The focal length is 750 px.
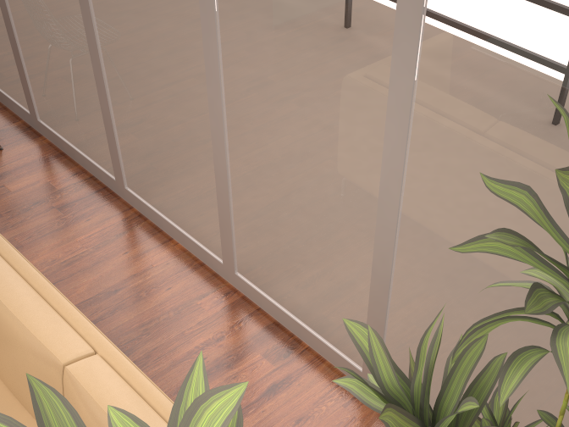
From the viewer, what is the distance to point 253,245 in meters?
3.64

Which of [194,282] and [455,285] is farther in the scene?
[194,282]

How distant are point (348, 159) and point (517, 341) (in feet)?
2.97

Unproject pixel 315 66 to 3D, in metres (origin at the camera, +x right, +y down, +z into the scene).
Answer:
(0.11, -0.52, 2.75)

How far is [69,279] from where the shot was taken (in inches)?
160

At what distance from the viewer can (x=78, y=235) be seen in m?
4.36

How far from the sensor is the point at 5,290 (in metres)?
2.76

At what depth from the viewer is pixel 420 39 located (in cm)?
233

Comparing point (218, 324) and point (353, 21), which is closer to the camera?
point (353, 21)

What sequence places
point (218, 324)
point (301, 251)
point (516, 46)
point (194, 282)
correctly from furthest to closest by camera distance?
point (194, 282) > point (218, 324) > point (301, 251) > point (516, 46)

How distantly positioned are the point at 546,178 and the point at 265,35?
4.08 ft

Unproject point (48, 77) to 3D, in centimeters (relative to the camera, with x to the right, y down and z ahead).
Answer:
(-139, -79, 469)

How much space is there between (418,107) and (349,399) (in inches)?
59.7

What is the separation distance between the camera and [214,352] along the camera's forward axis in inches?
142

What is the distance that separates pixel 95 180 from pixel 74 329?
2.27 meters

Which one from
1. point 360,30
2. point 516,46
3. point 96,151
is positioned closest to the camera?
point 516,46

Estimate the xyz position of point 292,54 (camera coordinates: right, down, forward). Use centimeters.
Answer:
(3, -57, 283)

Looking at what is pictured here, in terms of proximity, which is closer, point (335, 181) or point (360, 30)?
point (360, 30)

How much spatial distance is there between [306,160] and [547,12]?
1.25 meters

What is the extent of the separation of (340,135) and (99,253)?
196cm

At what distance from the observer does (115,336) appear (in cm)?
371

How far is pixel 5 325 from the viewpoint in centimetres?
269

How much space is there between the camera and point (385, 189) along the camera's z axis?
2.71 metres
